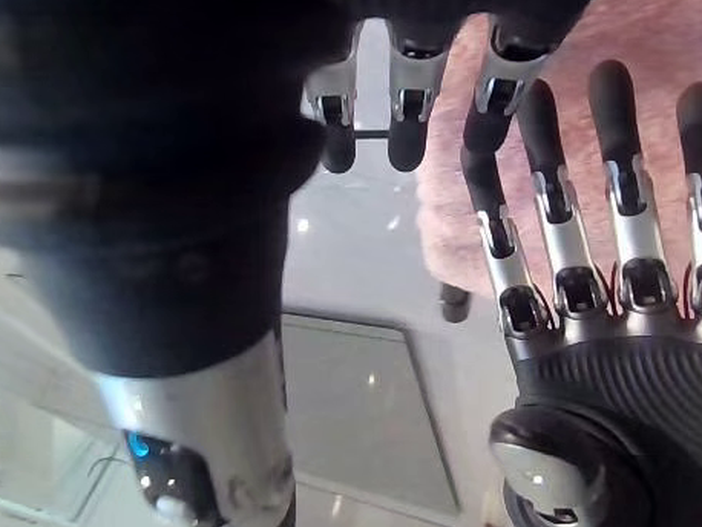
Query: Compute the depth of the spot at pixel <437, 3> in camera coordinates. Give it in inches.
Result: 2.6 inches
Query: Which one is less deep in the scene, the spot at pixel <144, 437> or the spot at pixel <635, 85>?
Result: the spot at pixel <144, 437>
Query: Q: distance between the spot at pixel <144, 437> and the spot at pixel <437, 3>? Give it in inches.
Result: 3.0 inches
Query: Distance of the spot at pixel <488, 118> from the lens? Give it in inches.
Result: 6.4 inches
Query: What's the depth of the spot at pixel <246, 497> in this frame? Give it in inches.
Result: 3.1 inches
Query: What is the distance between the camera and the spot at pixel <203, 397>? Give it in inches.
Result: 2.6 inches
